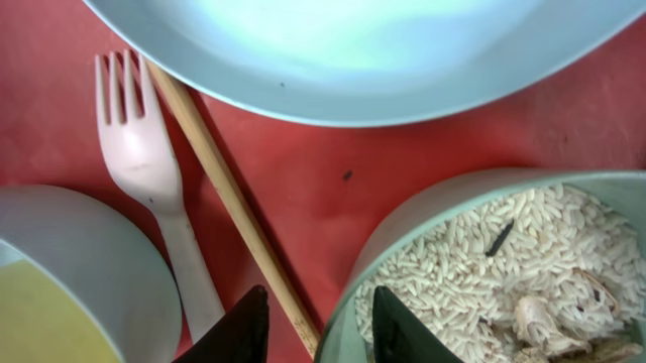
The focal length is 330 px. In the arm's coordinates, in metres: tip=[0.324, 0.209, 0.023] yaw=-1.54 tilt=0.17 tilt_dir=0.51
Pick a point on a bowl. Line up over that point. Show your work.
Bowl: pixel (618, 187)
Where the gripper would land: (326, 250)
Error right in the picture ≈ 0.083 m
Error up in the picture ≈ 0.033 m
Picture right, in the arm's axes = (cos(yaw), sin(yaw)) = (cos(-1.54), sin(-1.54)) = (0.031, -1.000)
Picture up, in the arm's axes = (-sin(yaw), cos(yaw)) = (1.000, 0.031)
Move = error right × picture right + error up × picture up = 0.083 × (0.031, -1.000) + 0.033 × (1.000, 0.031) = (0.036, -0.082) m
New position = tip + move = (0.324, 0.209) + (0.036, -0.082) = (0.360, 0.127) m
Length of the move = √(0.036² + (-0.082)²) = 0.090 m
Already lined up (within 0.02 m)? 0.090 ≥ 0.02, so no
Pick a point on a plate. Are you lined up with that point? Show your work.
Plate: pixel (361, 64)
Where the gripper would land: (326, 250)
Error right in the picture ≈ 0.011 m
Error up in the picture ≈ 0.067 m
Picture right, in the arm's axes = (cos(yaw), sin(yaw)) = (cos(-1.54), sin(-1.54)) = (0.031, -1.000)
Picture up, in the arm's axes = (-sin(yaw), cos(yaw)) = (1.000, 0.031)
Move = error right × picture right + error up × picture up = 0.011 × (0.031, -1.000) + 0.067 × (1.000, 0.031) = (0.067, -0.009) m
New position = tip + move = (0.324, 0.209) + (0.067, -0.009) = (0.391, 0.200) m
Length of the move = √(0.067² + (-0.009)²) = 0.068 m
Lined up (within 0.02 m)? 0.068 ≥ 0.02, so no
